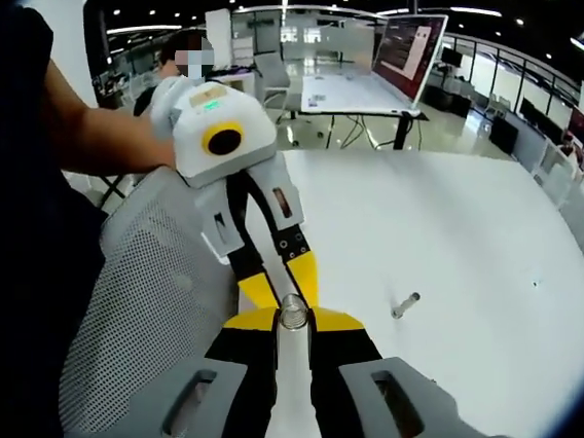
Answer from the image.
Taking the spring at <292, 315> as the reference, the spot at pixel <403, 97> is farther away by 0.284 meters.
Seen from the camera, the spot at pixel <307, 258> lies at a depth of 0.159 meters.
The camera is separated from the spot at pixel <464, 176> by 0.478 meters.
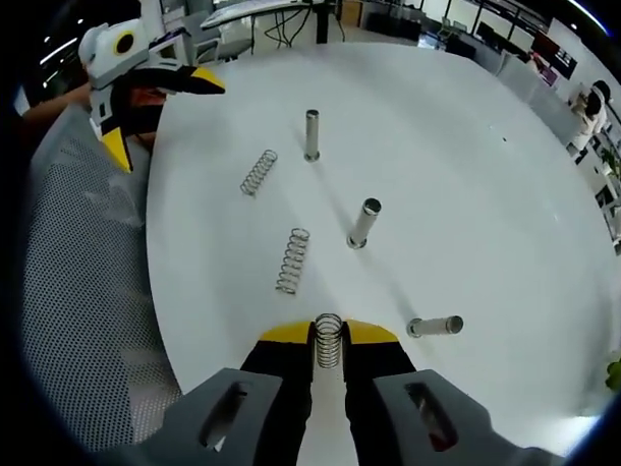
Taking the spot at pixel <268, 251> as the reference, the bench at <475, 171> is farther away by 0.042 meters.
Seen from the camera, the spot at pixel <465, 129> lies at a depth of 0.264 meters.
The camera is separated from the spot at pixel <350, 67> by 0.345 meters.
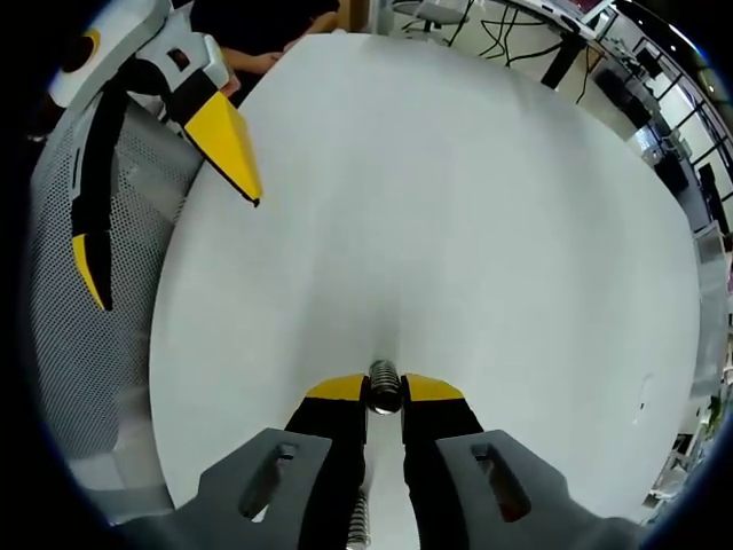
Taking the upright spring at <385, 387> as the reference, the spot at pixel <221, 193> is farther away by 0.067 meters.
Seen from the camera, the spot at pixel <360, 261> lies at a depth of 0.158 meters.
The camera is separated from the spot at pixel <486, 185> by 0.178 meters.
